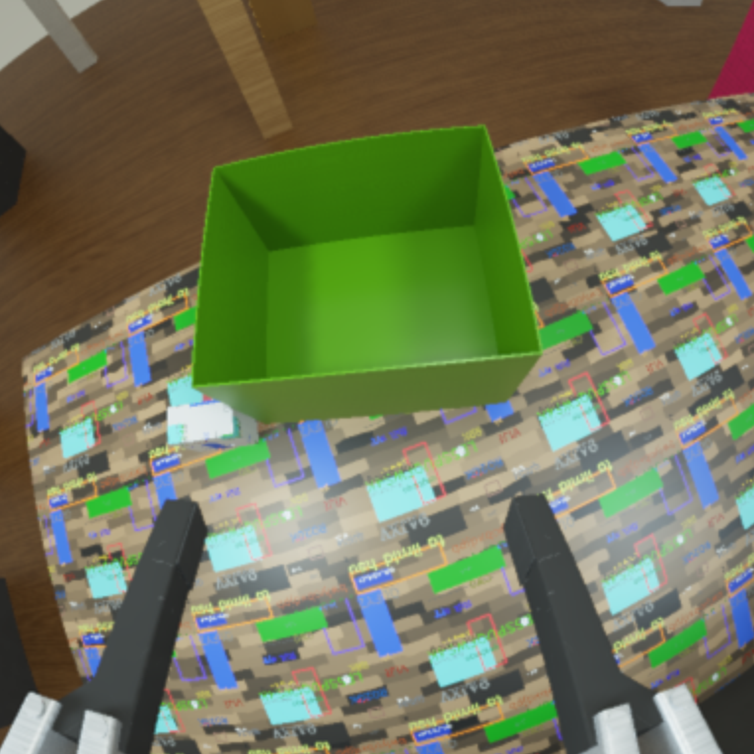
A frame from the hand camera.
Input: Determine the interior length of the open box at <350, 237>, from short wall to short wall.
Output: around 25.5 cm
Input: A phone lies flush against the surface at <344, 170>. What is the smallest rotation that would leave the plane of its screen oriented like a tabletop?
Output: around 90°
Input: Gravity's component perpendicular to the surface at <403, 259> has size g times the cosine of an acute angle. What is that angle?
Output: around 0°
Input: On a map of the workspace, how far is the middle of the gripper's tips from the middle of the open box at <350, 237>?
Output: around 20.2 cm
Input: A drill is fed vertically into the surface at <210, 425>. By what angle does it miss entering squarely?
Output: around 0°
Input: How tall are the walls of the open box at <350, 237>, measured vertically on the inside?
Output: around 16.5 cm
